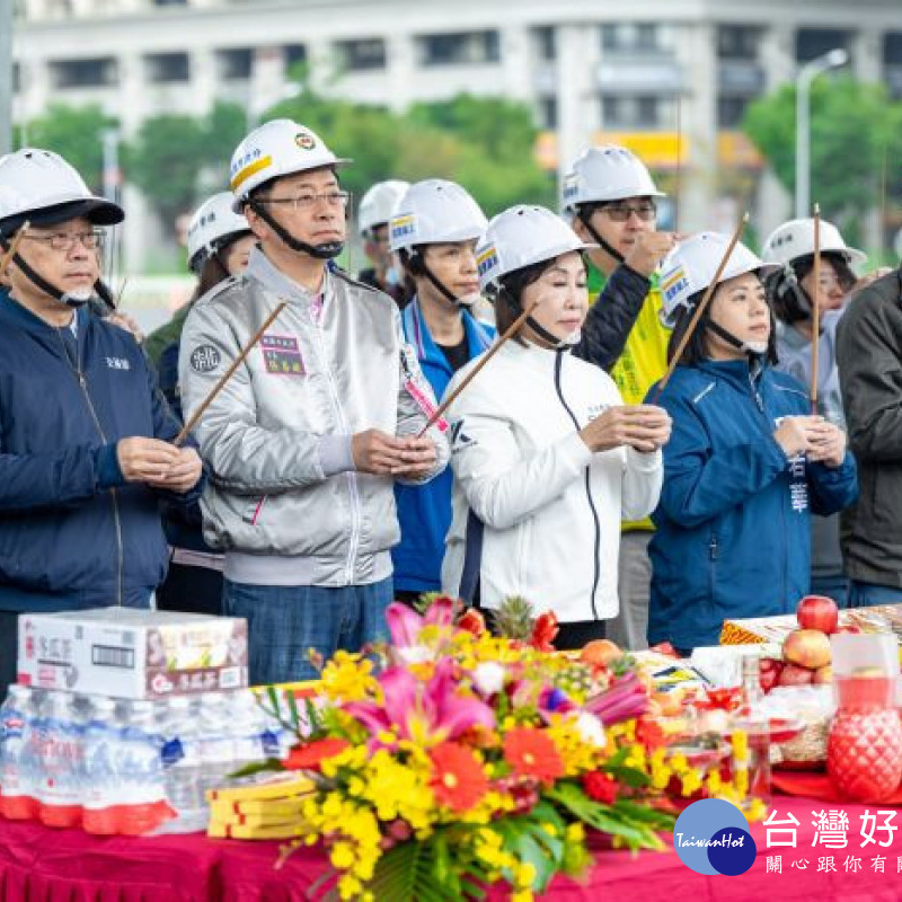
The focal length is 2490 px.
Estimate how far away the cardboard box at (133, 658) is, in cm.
390.2
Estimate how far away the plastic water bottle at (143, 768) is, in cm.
381.4
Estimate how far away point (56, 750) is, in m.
3.90
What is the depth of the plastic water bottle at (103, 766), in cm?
383.4
